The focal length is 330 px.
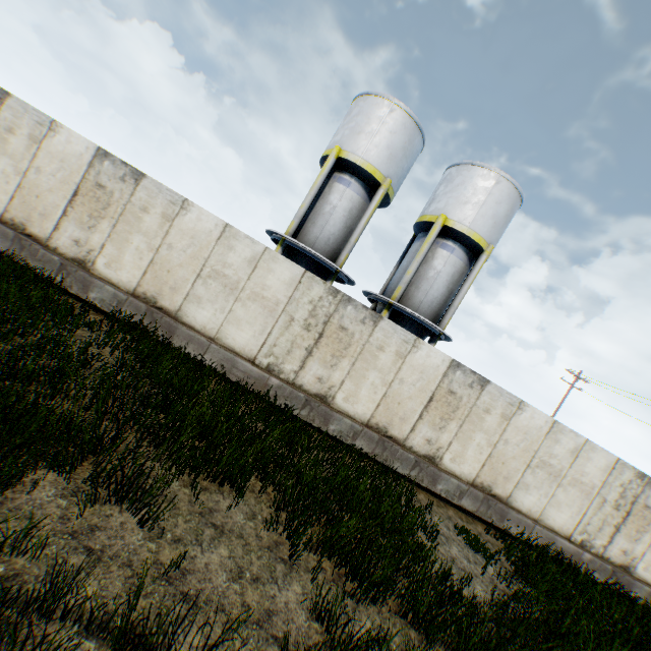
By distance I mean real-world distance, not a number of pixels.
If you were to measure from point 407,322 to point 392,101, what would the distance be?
9.84m

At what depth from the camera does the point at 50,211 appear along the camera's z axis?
27.5 ft

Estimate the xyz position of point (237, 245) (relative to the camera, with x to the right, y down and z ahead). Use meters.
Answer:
(-2.36, -2.14, 8.74)

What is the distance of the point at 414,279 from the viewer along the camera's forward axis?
1566 cm

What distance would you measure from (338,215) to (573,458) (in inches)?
491

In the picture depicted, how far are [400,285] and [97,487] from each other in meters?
13.7

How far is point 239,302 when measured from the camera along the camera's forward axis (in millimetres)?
8852

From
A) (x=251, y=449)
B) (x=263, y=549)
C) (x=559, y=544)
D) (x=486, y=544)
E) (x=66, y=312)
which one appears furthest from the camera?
(x=559, y=544)

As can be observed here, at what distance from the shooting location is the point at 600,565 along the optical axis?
1009 cm

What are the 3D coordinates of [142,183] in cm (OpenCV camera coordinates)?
(-475, -369, 847)

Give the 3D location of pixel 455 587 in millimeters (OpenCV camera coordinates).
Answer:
(2316, 4677, 5812)

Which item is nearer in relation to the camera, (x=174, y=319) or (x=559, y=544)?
(x=174, y=319)

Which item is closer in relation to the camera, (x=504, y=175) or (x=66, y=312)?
(x=66, y=312)

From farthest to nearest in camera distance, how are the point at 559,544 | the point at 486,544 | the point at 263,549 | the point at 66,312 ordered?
the point at 559,544
the point at 486,544
the point at 66,312
the point at 263,549

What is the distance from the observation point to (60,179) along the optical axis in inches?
328

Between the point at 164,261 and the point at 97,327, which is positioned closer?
the point at 97,327

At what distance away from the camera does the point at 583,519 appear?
998 cm

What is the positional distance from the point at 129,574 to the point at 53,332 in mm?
4843

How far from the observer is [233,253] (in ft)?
28.7

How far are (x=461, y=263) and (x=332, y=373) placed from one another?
9981 millimetres

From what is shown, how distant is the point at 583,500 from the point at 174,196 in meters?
14.8

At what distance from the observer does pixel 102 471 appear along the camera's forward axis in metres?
3.78

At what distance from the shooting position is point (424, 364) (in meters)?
9.31
